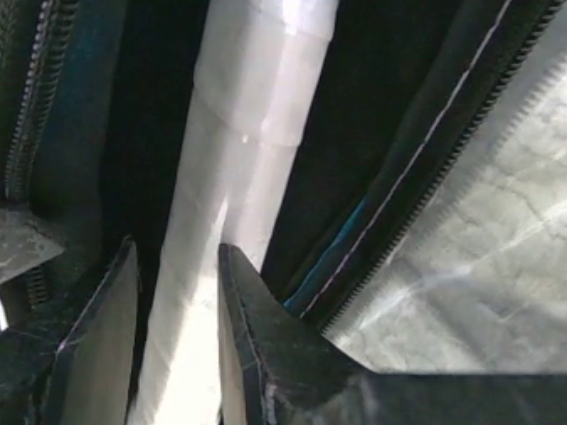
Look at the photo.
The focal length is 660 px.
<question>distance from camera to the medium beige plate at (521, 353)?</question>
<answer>This photo doesn't show any medium beige plate.</answer>
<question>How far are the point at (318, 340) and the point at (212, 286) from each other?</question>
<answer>~6.1 cm.</answer>
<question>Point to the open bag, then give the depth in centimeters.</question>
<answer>(27, 29), 7.6 cm</answer>
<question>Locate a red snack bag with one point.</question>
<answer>I don't see a red snack bag.</answer>
